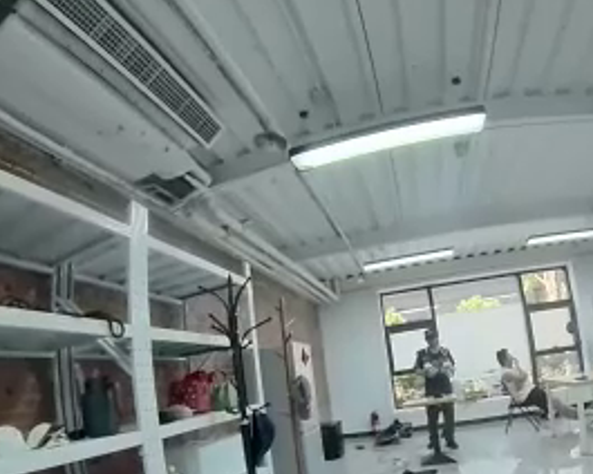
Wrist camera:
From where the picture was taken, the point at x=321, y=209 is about 3.63 meters away.
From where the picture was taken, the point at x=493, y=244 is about 4.81 meters away.
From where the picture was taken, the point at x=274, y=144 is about 2.03 meters away.
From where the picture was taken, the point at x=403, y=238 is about 4.01 meters away.
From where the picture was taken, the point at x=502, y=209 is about 3.73 meters away.
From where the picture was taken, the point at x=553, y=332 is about 4.23 meters away.
